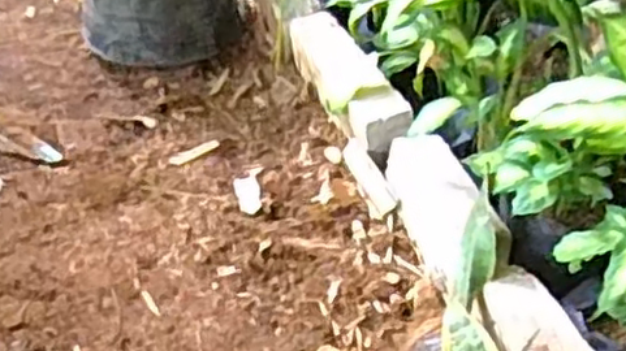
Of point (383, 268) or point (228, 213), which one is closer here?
point (383, 268)

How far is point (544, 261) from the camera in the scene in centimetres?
113.2

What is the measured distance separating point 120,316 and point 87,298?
58 mm

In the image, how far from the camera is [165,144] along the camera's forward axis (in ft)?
4.975

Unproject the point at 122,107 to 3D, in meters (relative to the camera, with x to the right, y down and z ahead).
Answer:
(-0.350, -0.125, 1.594)

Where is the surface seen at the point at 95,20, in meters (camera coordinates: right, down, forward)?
(-0.421, -0.300, 1.683)

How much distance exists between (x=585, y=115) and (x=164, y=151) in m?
0.824

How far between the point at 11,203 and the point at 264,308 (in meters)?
0.456

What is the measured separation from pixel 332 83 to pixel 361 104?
0.534 feet

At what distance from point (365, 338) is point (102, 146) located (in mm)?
620

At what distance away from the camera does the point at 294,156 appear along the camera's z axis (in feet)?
4.794

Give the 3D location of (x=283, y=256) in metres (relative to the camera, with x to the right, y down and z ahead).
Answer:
(-0.044, 0.121, 1.272)

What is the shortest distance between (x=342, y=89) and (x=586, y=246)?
1.957 ft

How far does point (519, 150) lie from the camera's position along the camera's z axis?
112.2 centimetres

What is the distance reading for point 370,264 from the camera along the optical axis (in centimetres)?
122.9

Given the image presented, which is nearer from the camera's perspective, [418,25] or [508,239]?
[508,239]

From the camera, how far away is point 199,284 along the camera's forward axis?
1.233 m

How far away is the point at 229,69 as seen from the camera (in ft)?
5.557

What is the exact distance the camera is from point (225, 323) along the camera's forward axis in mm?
1171

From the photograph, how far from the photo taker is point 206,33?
1665mm

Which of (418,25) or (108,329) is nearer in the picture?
(108,329)
